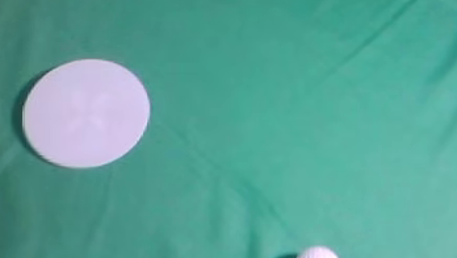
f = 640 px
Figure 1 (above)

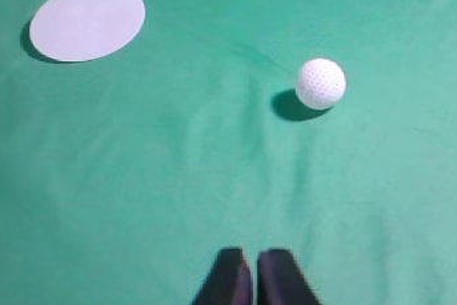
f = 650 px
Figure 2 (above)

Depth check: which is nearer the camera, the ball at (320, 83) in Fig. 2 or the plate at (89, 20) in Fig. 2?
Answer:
the ball
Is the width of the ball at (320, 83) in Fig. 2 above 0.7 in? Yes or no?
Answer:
yes
